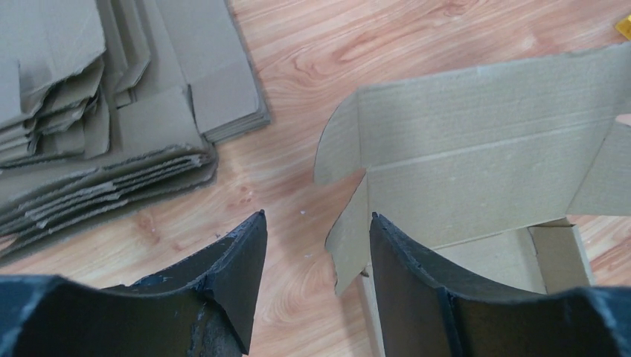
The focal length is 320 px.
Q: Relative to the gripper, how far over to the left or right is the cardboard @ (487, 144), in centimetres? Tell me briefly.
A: 10.4 cm to the right or so.
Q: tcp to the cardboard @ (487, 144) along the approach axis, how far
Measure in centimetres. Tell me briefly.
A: Roughly 6.2 cm.
